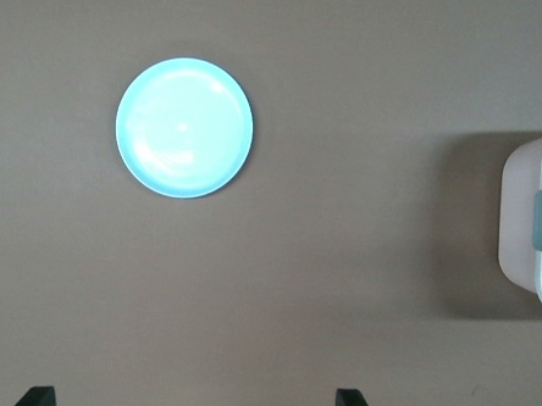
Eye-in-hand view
the light blue plate_width: 18.4cm
lens-to-light blue plate distance: 64.6cm
